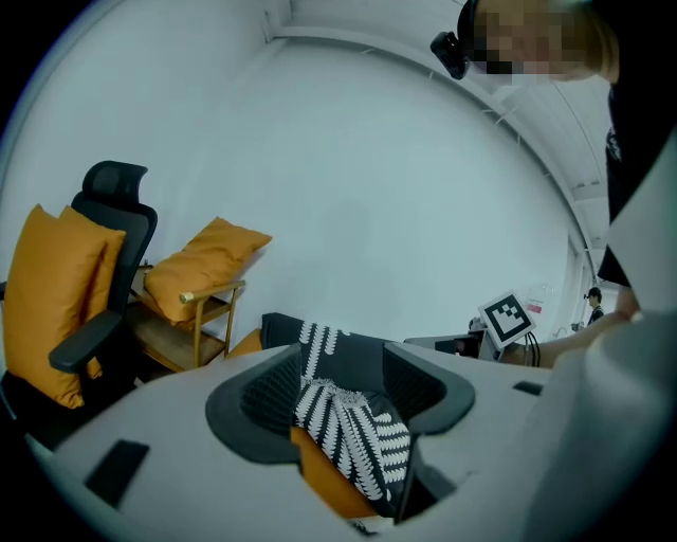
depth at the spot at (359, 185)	77 cm.
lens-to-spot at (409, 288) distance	81 cm.
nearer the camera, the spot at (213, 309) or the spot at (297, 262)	The spot at (213, 309).
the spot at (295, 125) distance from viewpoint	71 cm.
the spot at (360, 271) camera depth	79 cm.
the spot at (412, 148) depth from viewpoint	78 cm.
